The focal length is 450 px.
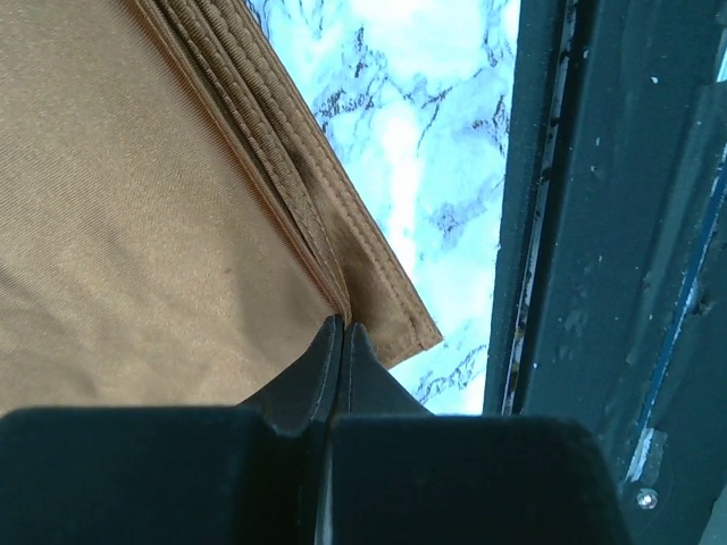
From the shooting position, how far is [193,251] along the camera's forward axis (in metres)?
0.138

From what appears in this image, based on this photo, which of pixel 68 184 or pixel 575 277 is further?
pixel 575 277

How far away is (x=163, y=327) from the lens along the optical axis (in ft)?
0.483

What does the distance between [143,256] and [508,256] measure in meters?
0.122

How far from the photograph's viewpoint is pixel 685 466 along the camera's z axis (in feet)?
0.727

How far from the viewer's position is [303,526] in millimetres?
66

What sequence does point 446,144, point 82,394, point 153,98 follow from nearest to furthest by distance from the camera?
point 153,98 → point 446,144 → point 82,394

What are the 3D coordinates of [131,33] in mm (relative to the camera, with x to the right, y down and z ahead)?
(-59, -62, 111)

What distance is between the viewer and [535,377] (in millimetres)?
187

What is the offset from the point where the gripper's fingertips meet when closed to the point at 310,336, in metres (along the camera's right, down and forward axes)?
(-0.013, 0.002, 0.006)

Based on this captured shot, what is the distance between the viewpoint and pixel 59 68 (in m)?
0.112

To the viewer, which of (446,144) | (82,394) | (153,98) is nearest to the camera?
(153,98)

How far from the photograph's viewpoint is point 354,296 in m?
0.148

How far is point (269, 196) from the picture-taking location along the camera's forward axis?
0.132m

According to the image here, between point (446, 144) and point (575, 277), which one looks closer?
point (446, 144)

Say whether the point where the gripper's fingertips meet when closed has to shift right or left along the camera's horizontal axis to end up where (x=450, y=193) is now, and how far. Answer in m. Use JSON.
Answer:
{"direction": "right", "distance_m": 0.034}

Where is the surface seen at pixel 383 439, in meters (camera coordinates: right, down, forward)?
(0.001, 0.012, 0.032)

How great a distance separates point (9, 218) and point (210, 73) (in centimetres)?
7.2

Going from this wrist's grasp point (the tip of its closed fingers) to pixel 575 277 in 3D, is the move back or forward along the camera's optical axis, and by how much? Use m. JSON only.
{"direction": "forward", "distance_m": 0.019}

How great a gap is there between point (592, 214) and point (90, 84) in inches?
6.34

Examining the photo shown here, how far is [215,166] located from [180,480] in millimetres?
112

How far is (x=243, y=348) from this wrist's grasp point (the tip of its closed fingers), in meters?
0.038

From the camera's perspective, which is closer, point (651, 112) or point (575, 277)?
point (651, 112)

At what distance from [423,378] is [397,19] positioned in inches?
4.90

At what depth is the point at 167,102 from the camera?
11.9 centimetres

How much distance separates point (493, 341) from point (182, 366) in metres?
0.117

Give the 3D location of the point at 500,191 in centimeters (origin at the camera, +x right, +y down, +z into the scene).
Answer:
(4.5, -2.9, 14.8)
